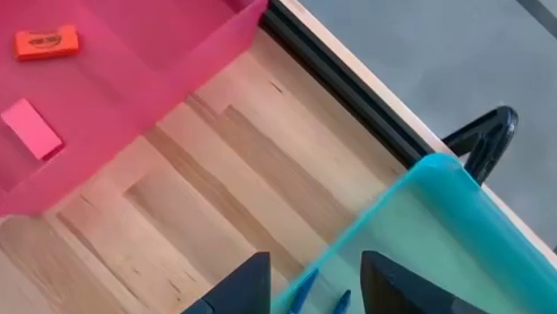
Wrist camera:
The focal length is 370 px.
Claim one: the pen located at (340, 310) sits left of the orange eraser located at (37, 44). Claim two: the pen located at (340, 310) sits right of the orange eraser located at (37, 44). Which claim is false, the first claim or the second claim?
(A) the second claim (B) the first claim

(B) the first claim

If a pan meant to centre the pink eraser located at (23, 119) went the right way but far too far, which edge of the view would the pink eraser located at (23, 119) drift toward, left or right?
(A) right (B) left

(A) right

From the viewpoint of someone looking back toward the camera, is the pink eraser located at (23, 119) left of the pen located at (340, 310)?
(A) yes (B) no

(B) no

To place a caption next to the orange eraser located at (37, 44) inside the gap between the orange eraser located at (37, 44) and the gripper, should it sit to the right or left of the orange eraser located at (37, 44)?
(A) right (B) left

(A) right

The pink bin located at (159, 43) gets reached by a sideways scan starting at the image centre if the scan goes which way, left or right?
(A) left (B) right

(A) left

